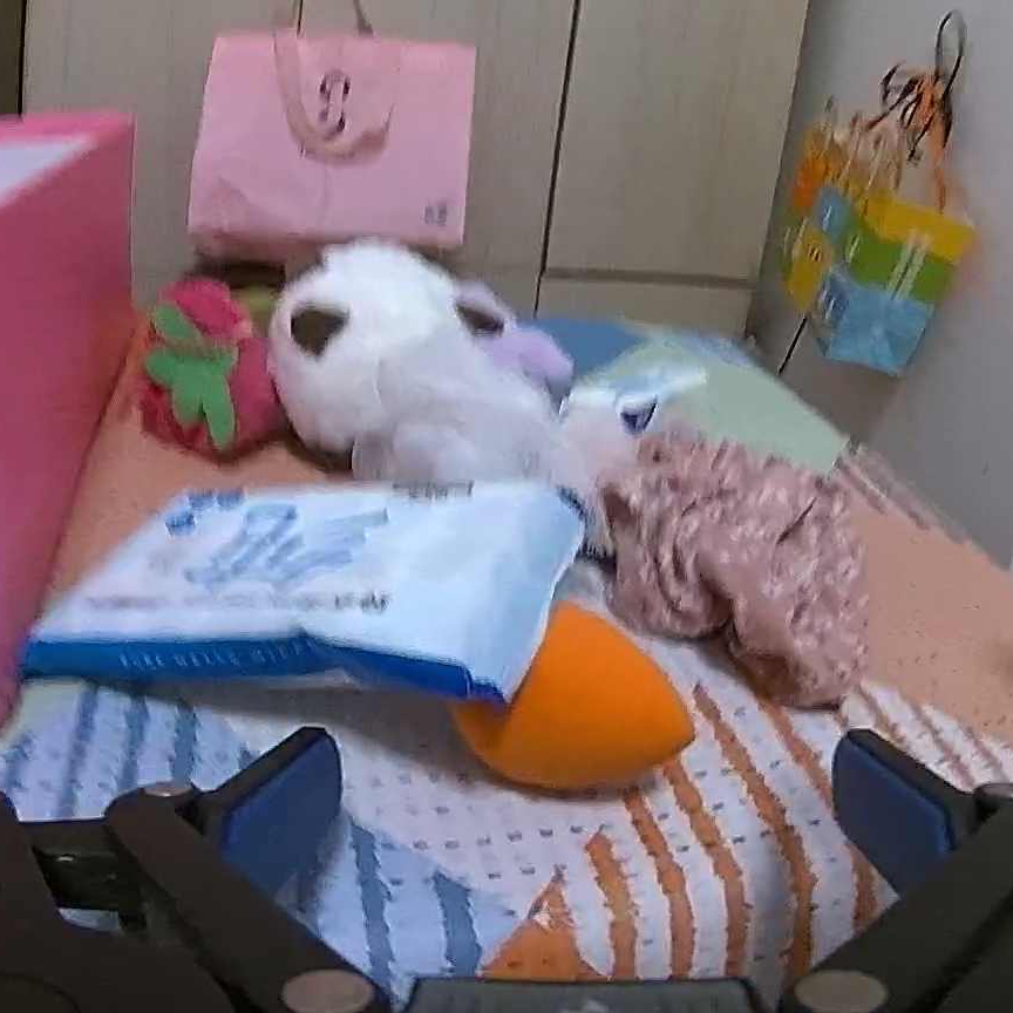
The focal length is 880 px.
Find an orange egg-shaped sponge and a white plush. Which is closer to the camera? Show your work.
Orange egg-shaped sponge: at (579, 711), depth ~ 17.2 cm
White plush: at (406, 365), depth ~ 24.6 cm
Depths: 17.2 < 24.6
Answer: orange egg-shaped sponge
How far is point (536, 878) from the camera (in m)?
0.165
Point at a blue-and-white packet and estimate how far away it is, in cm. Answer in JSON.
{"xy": [324, 599], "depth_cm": 17.5}
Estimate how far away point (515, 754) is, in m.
0.176
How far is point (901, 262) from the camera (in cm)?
84.8
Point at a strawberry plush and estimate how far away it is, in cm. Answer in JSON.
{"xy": [206, 371], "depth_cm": 28.3}
